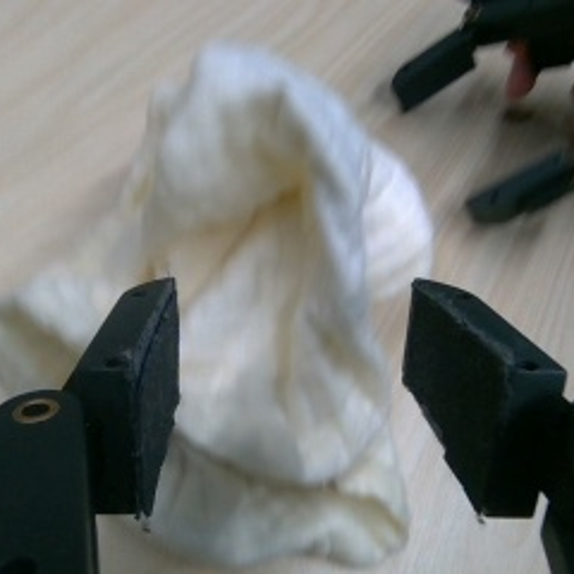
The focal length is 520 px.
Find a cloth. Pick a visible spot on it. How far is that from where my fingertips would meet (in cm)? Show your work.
Where the fingertips would meet: at (293, 321), depth ≈ 11.4 cm
Cloth: at (281, 405), depth ≈ 14.8 cm
Forward = object depth - fingertip depth = 14.8 - 11.4 = 3.4 cm
Right of the fingertips ≈ 0.0 cm
Down from the fingertips ≈ 2.6 cm
Distance = √(forward² + right² + down²) = √(3.4² + 0.0² + 2.6²) = 4.3 cm
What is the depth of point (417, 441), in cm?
17.5
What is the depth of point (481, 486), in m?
0.075
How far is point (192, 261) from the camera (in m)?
0.171
